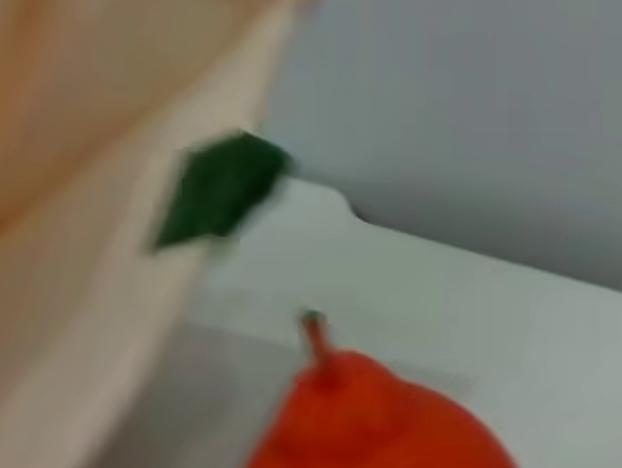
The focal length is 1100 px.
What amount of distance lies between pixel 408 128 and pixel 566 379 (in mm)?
155

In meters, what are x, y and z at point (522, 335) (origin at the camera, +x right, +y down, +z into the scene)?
(0.084, 0.041, 0.444)

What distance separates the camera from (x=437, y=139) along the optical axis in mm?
520

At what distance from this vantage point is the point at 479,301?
1.528 ft

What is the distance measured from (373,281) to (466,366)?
0.07 metres

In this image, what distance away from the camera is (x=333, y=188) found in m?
0.56

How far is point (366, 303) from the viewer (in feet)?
1.57

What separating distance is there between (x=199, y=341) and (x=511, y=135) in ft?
0.54

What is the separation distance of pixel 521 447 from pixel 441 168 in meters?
0.17

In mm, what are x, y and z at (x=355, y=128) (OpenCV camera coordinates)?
(22, -52, 541)

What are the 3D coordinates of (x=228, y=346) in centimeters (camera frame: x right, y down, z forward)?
(-3.6, 4.9, 47.2)

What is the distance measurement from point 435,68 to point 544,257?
10.3 cm

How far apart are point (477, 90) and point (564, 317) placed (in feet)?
0.36

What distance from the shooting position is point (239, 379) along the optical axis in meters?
0.45

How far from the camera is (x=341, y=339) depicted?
0.46 m

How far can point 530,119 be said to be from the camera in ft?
1.58

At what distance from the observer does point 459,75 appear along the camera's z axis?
49.4cm

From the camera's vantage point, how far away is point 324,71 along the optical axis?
535 millimetres
